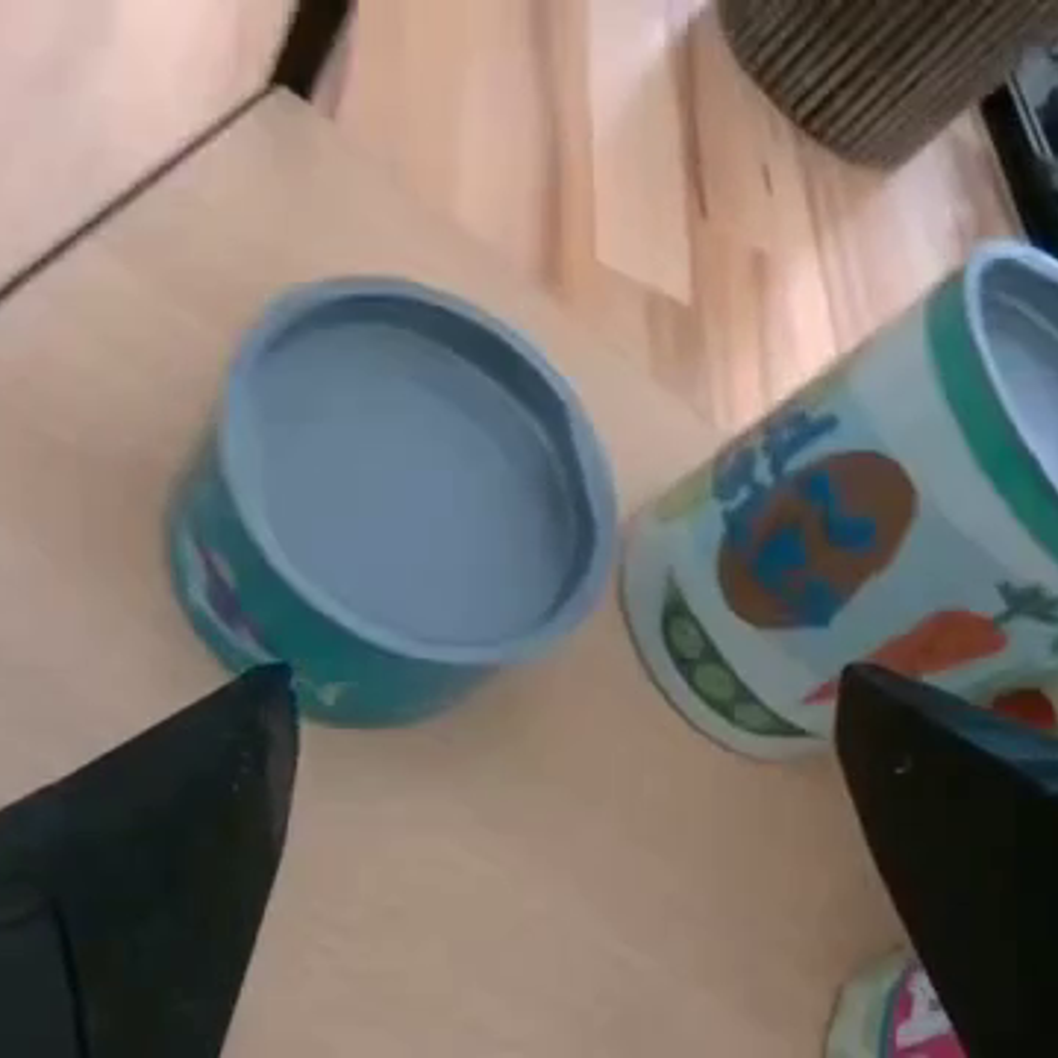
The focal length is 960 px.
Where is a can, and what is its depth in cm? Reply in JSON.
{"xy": [974, 515], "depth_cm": 13.3}
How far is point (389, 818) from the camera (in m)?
0.151
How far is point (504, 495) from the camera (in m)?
0.158
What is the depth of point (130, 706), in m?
0.139
